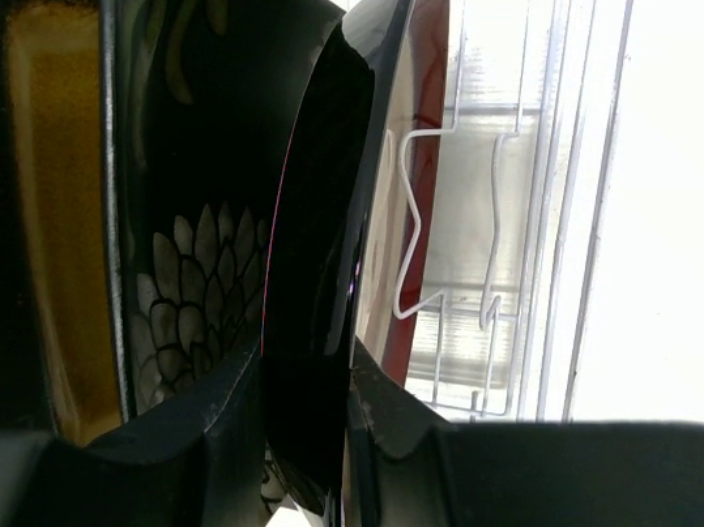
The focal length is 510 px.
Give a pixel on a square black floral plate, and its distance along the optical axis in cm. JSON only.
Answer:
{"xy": [187, 301], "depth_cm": 14.0}

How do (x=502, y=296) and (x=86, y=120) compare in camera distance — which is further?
(x=502, y=296)

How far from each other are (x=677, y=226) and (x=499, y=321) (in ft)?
0.34

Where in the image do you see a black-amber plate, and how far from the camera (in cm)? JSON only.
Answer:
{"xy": [56, 197], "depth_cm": 14.9}

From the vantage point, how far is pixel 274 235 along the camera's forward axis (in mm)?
114

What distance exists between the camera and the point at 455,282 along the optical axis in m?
0.31

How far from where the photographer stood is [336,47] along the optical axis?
121mm

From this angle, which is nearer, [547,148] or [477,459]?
[477,459]

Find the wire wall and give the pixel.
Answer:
(564,223)

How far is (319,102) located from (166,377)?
3.27 inches

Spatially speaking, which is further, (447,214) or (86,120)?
(447,214)

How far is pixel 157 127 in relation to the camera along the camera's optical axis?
120 mm

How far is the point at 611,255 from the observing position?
0.927ft

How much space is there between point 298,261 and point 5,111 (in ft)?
0.30

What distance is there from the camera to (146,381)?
131mm

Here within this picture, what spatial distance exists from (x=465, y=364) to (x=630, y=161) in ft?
0.47

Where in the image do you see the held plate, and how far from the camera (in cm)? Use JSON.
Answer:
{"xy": [319, 223], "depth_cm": 10.8}

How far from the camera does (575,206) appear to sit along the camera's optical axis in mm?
282

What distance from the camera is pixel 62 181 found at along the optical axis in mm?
150

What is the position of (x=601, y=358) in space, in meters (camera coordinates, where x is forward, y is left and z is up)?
(0.296, -0.142, -0.054)

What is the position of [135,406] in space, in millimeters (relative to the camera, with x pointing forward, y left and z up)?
(129, 57, -37)
